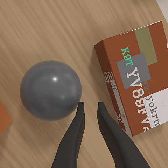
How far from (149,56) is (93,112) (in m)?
0.09

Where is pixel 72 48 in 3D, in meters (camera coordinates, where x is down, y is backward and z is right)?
(-0.040, -0.163, -0.013)

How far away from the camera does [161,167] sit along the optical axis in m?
0.20

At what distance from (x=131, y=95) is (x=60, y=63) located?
0.258 feet

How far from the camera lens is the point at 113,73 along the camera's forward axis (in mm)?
143

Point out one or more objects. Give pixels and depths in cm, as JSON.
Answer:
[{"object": "box", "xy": [140, 78], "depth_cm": 14.9}, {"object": "ball", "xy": [51, 90], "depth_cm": 10.6}]

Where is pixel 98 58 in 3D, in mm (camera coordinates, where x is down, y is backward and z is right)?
(-29, -165, 17)

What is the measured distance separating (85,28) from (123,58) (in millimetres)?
57

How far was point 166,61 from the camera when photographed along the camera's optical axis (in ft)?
0.51

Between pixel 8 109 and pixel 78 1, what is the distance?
0.464 ft

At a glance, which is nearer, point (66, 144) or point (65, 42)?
point (66, 144)

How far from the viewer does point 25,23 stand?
0.494 feet

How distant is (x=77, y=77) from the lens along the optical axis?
126 mm

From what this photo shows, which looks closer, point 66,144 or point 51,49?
point 66,144

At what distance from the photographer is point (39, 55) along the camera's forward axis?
0.16 metres

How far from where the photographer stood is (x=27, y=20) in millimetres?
151

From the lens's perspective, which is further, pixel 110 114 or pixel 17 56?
pixel 110 114

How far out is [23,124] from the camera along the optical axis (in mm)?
157
